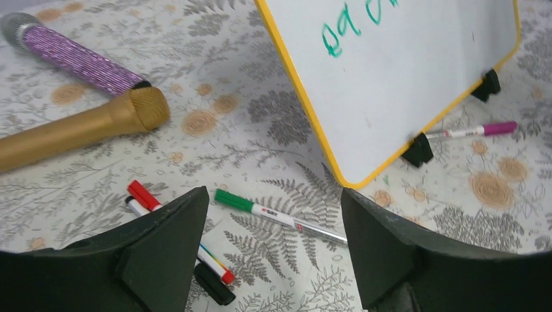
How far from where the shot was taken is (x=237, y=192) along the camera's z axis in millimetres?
284

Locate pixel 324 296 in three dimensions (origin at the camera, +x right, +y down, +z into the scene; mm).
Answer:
(39, 115, 233)

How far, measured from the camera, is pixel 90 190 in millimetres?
283

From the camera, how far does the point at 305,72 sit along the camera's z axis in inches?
8.62

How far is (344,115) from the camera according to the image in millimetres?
241

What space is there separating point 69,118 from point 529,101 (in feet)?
1.781

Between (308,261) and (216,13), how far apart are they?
0.409m

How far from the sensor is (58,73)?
14.78 inches

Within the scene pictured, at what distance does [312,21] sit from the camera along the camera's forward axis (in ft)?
0.706

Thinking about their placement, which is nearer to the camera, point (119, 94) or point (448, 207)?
point (448, 207)

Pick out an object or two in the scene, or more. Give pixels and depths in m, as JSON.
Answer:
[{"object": "green marker", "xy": [280, 216], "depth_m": 0.266}, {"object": "pink marker", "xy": [475, 129], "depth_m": 0.317}]

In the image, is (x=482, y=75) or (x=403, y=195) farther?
(x=482, y=75)

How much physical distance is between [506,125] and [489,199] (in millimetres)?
102

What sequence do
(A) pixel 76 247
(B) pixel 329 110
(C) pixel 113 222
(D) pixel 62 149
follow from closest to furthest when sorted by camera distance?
(A) pixel 76 247, (B) pixel 329 110, (C) pixel 113 222, (D) pixel 62 149

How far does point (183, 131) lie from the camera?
0.324 m

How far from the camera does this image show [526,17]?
45.4cm

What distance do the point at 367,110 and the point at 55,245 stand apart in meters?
0.311

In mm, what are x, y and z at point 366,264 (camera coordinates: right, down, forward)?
(34, 41, 108)
